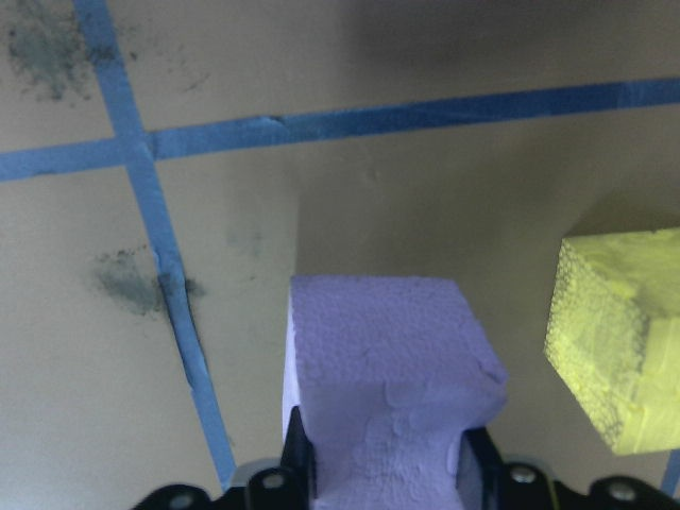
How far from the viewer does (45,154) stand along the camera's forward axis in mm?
172

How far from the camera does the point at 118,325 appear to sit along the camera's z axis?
20.6cm

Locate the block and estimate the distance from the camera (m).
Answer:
(387,393), 0.131 m

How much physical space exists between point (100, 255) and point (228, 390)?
0.272ft

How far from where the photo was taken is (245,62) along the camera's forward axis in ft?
0.54

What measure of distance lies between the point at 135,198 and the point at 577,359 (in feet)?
0.60

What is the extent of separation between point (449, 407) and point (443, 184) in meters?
0.09

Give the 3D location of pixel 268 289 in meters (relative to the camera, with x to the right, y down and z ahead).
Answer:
(-0.032, 0.016, 0.203)

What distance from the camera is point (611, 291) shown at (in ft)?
0.55

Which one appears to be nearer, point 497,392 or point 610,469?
point 497,392

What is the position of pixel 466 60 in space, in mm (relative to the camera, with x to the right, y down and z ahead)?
(41, -66, 168)

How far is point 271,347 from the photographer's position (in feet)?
0.71

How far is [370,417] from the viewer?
13.4 cm

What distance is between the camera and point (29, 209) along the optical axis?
181 mm

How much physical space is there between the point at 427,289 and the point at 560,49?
3.71 inches

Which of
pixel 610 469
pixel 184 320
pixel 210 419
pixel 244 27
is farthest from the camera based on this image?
pixel 610 469

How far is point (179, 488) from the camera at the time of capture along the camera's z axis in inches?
4.16

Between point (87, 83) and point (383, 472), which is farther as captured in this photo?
point (87, 83)
